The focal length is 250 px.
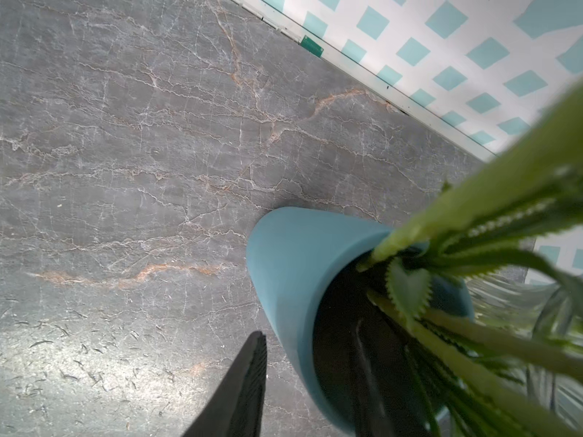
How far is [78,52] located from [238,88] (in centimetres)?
15.8

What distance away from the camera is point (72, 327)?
0.256 metres

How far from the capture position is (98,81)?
0.258 m

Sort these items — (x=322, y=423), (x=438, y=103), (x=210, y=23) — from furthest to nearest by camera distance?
(x=438, y=103), (x=322, y=423), (x=210, y=23)

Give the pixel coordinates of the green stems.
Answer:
[489,341]

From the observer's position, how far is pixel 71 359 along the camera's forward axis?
257mm

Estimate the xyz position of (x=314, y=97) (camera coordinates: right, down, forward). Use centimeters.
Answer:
(3.0, -14.4, 30.6)

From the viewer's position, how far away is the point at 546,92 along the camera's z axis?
27.3 cm

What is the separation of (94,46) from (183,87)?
89 millimetres

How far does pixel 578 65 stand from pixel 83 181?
518 millimetres

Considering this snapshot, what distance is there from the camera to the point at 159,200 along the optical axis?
0.271 metres

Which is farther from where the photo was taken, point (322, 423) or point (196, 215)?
point (322, 423)

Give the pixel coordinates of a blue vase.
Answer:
(293, 256)

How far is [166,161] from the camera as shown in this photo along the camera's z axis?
27.2 centimetres

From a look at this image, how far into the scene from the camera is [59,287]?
0.833 ft

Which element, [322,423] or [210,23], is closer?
[210,23]

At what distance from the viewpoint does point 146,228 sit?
0.882 feet

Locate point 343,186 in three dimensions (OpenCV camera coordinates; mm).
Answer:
(68, -39, 316)

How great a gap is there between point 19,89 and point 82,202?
4.48 inches
